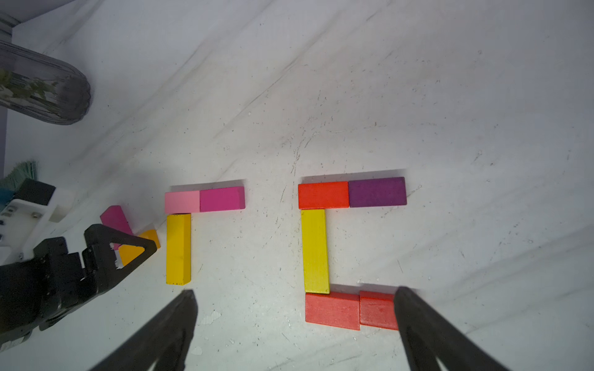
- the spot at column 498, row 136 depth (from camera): 22 centimetres
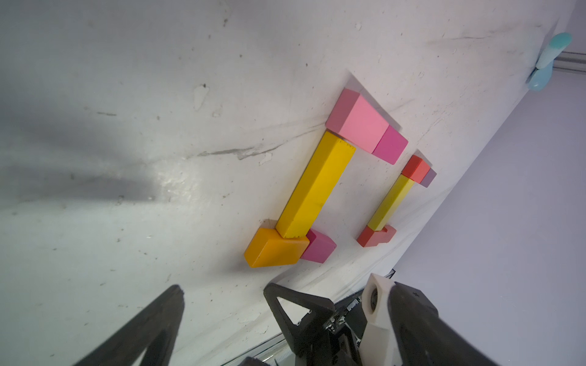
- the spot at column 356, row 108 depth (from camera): 14 centimetres
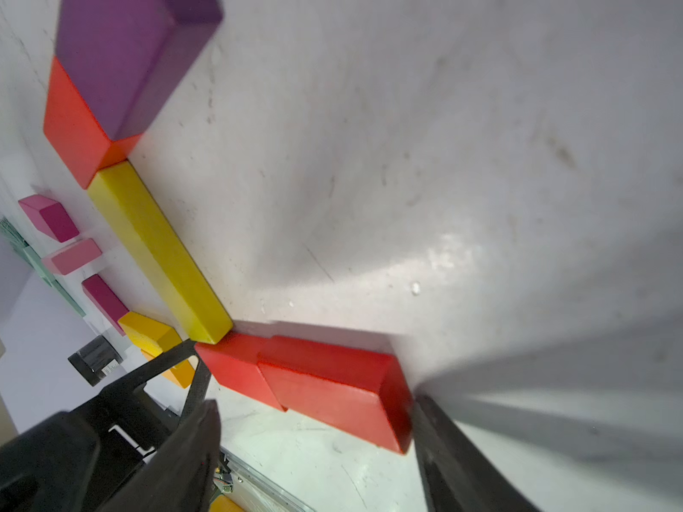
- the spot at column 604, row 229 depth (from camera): 5 centimetres
